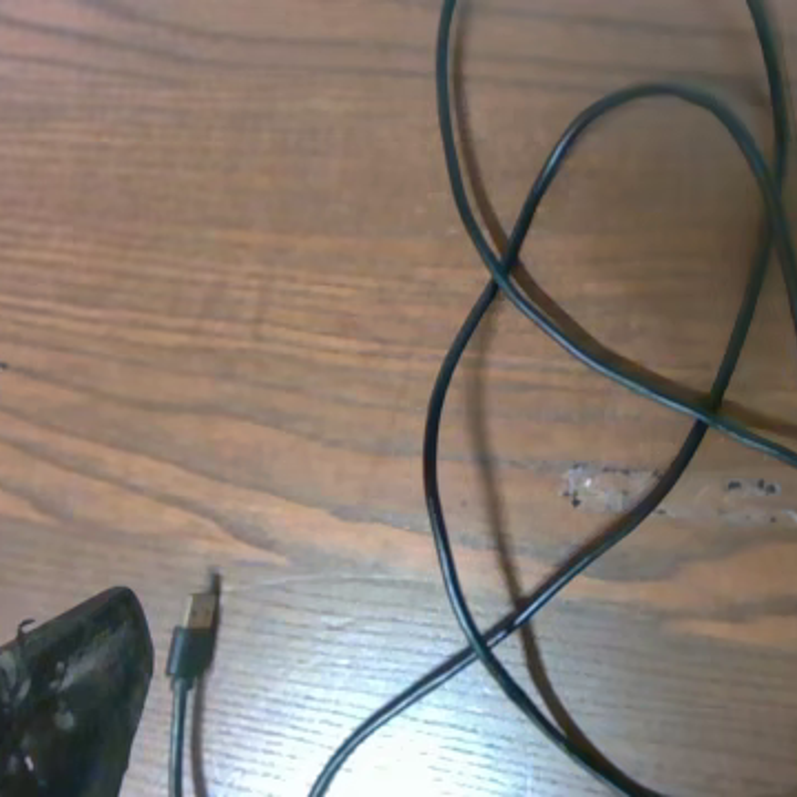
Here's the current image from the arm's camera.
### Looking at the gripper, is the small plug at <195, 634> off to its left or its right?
Left.

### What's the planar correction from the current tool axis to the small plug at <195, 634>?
11.3 cm left, then 12.4 cm down.

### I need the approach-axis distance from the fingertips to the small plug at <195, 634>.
13.7 cm.

